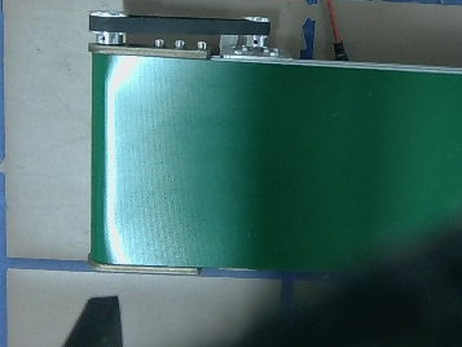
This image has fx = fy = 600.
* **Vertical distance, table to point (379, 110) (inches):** 3.0
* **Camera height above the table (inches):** 18.5
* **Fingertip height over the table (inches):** 12.8
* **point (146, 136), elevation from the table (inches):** 3.0
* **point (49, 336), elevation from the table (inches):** 0.0
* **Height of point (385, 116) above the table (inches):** 3.0
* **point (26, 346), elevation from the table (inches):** 0.0
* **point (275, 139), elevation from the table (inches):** 3.0
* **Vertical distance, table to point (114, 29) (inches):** 2.4
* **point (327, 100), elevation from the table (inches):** 3.0
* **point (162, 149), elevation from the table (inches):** 3.0
